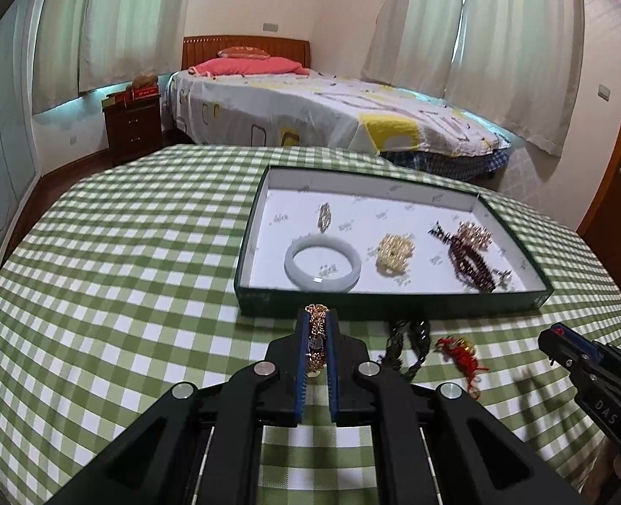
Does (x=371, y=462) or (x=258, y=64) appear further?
(x=258, y=64)

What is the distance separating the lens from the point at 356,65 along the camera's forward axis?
75.50 inches

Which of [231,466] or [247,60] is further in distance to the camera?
[247,60]

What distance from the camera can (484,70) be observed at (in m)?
1.092

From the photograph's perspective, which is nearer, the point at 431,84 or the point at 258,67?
the point at 431,84

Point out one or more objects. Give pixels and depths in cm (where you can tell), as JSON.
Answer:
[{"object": "white bangle", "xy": [322, 264]}, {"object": "dark green tray", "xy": [250, 255]}, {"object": "green checked cloth", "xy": [126, 276], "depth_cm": 20.3}, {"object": "bed", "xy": [318, 105], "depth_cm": 57.4}, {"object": "dark red bead bracelet", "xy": [472, 265]}, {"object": "gold chain bracelet", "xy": [317, 340]}]

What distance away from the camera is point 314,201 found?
0.331 metres

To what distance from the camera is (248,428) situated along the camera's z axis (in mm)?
55

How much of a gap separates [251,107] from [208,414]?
0.915 meters

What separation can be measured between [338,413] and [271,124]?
0.801m

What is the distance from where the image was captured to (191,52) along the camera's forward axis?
1582 millimetres

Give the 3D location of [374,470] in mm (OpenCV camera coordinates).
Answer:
(37, 130, 113)

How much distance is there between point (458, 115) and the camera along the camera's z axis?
48.11 inches

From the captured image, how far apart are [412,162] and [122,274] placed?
0.693 meters

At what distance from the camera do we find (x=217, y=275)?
8.68 inches

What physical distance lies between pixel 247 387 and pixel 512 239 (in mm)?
363

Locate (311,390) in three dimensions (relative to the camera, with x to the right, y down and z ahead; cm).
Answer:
(0.0, 9.0, 15.4)

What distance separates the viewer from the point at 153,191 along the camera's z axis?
32.2 centimetres
